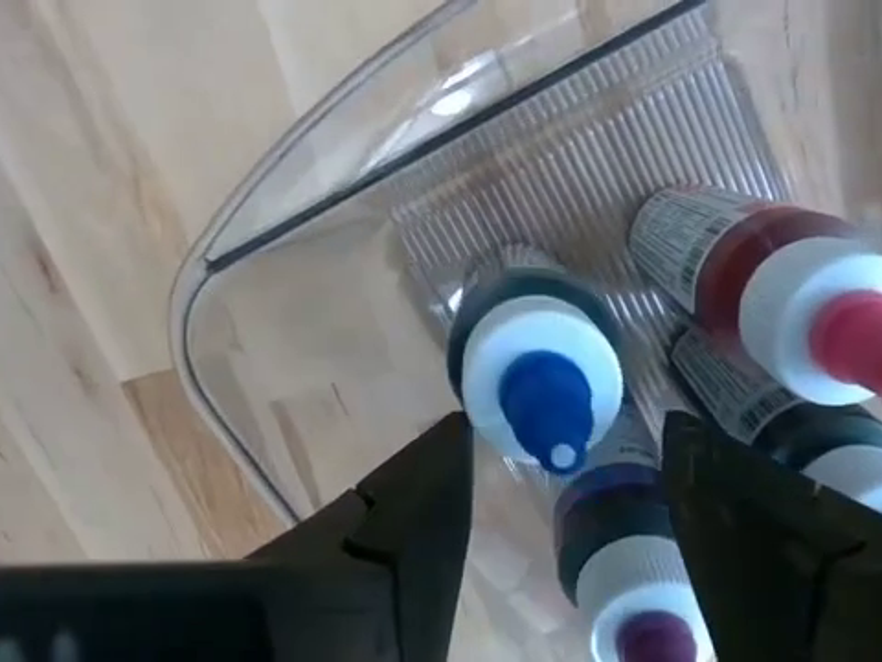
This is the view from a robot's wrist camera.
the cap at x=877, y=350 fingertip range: 2.0 in.
